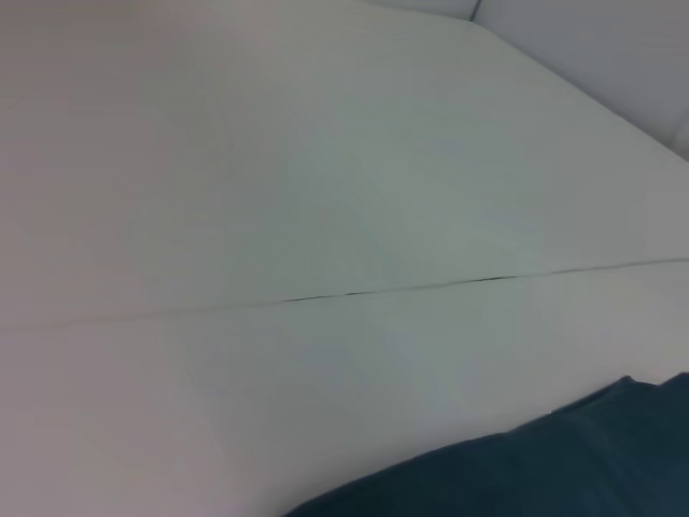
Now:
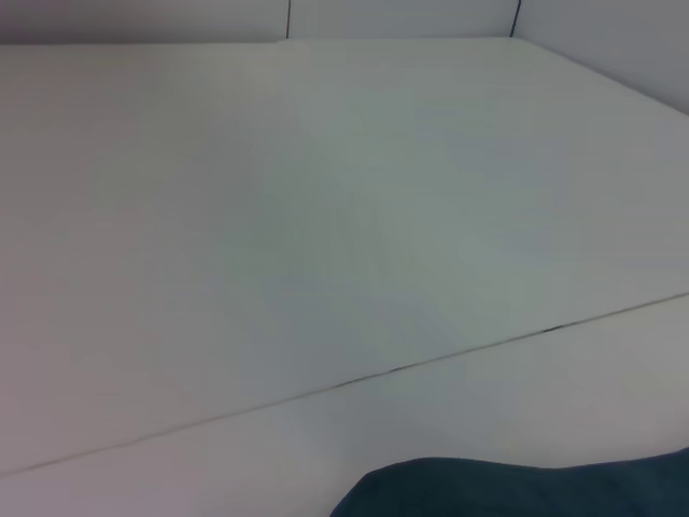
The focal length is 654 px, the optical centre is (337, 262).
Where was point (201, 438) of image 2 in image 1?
[151, 331]
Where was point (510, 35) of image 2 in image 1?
[471, 19]
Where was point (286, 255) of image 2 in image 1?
[242, 182]
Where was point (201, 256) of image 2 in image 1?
[157, 169]
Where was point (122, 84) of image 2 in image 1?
out of view
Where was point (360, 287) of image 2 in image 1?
[311, 220]
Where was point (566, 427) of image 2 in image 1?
[490, 363]
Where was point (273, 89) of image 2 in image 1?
[237, 27]
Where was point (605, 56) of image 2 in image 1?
[554, 52]
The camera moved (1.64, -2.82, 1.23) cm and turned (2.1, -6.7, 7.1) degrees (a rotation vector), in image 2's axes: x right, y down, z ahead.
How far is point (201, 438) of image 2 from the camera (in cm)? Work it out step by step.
Match in image 1: (151, 331)
Lens distortion: small
Corrected for the turn = (151, 331) rotated by (-2.1, 6.7, -7.1) degrees = (242, 371)
Disparity in y = 371 − 438 = -67 px
Pixels from centre = 371 − 262 = 109 px
Depth = (focal length × move down − pixels from centre × move ahead) ÷ disparity = (654 × (-2.82) − 109 × 1.23) ÷ (-67) = (-1844.28 − 134.07) ÷ (-67) = -1978.35 ÷ (-67) = 29.5 cm
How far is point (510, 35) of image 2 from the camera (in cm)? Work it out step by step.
Match in image 1: (471, 19)
Lens distortion: small
Corrected for the turn = (471, 19) rotated by (-2.1, 6.7, -7.1) degrees = (520, 20)
Disparity in y = 20 − 35 = -15 px
Pixels from centre = 20 − 262 = -242 px
Depth = (focal length × move down − pixels from centre × move ahead) ÷ disparity = (654 × (-2.82) − (-242) × 1.23) ÷ (-15) = (-1844.28 − (-297.66)) ÷ (-15) = -1546.62 ÷ (-15) = 103.1 cm
